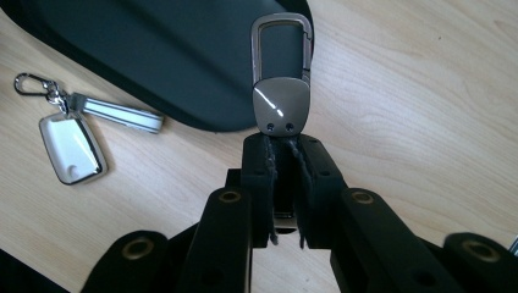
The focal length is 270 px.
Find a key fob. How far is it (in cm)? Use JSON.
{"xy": [76, 156], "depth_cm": 23.6}
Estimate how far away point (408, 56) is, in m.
0.244
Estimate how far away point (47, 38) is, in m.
0.239
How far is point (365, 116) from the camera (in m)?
0.245
